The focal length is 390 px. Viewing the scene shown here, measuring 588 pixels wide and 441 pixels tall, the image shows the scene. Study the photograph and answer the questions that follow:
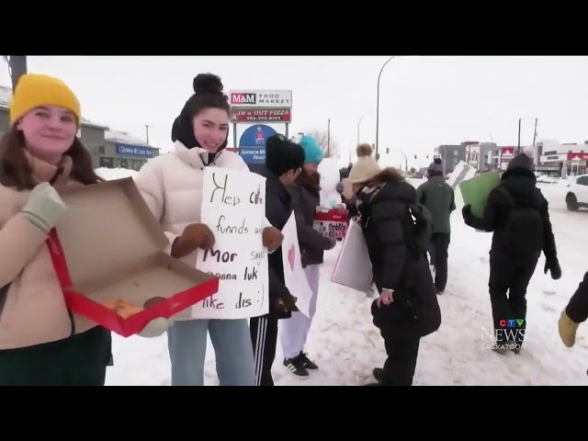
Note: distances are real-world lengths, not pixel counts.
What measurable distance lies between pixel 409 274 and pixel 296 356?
123cm

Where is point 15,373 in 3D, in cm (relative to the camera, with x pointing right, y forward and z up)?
(-89, 124, -49)

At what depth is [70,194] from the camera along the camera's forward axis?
1.24 meters

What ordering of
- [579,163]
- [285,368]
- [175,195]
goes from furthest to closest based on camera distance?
[579,163]
[285,368]
[175,195]

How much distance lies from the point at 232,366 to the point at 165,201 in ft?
2.72

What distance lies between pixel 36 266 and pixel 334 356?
2.56 metres

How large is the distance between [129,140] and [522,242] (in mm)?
16591

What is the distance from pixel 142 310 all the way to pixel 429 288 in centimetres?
185

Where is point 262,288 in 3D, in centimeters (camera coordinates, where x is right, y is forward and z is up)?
(-14, 177, -31)

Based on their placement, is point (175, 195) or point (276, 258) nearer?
point (175, 195)

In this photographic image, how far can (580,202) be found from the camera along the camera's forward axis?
1384 cm

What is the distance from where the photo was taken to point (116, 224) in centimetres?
133

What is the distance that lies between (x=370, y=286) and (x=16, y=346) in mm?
2023

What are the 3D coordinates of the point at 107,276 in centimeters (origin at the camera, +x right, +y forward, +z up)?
(-61, 126, -18)

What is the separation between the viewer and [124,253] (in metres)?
1.33

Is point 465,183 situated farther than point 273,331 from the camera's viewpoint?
Yes

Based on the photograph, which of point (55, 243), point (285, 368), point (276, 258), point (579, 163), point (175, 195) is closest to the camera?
point (55, 243)

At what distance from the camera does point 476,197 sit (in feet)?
11.0

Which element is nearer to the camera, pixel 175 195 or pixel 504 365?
pixel 175 195

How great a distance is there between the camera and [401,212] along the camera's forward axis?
231cm

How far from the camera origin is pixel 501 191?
10.3ft

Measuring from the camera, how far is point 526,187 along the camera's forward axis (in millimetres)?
3092

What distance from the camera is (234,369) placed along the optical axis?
5.98 ft
